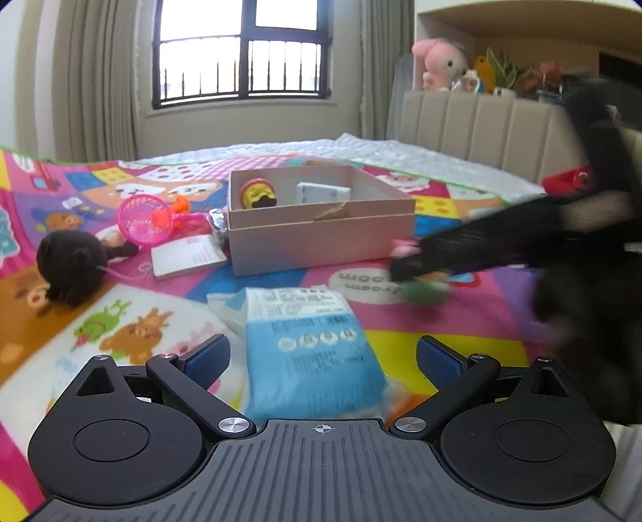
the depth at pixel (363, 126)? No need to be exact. 228 cm.
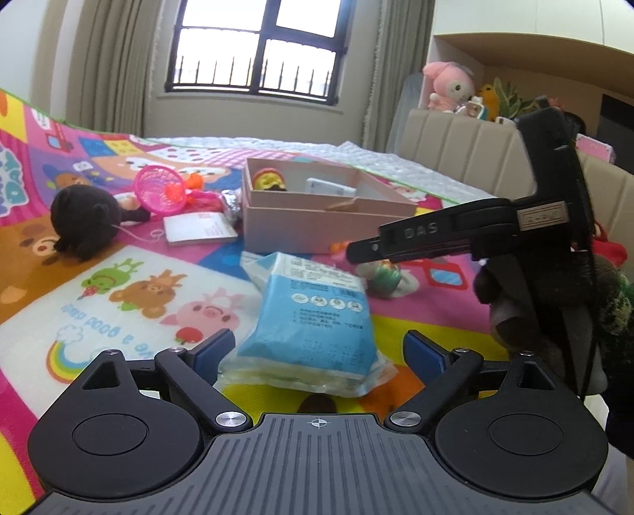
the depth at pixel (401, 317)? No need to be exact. 23 cm.
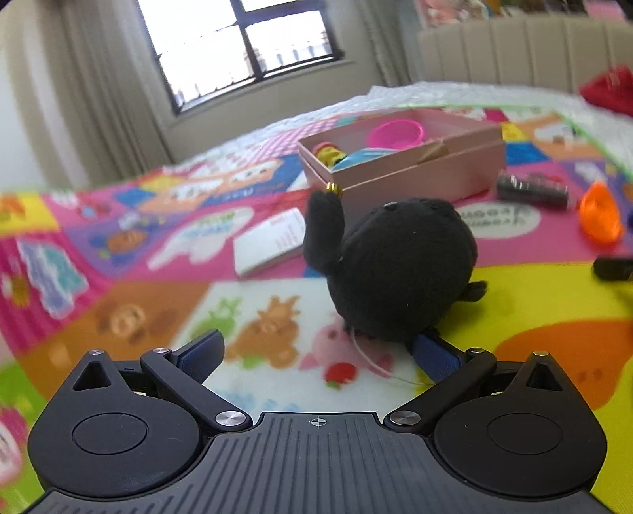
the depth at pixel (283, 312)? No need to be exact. 21 cm.
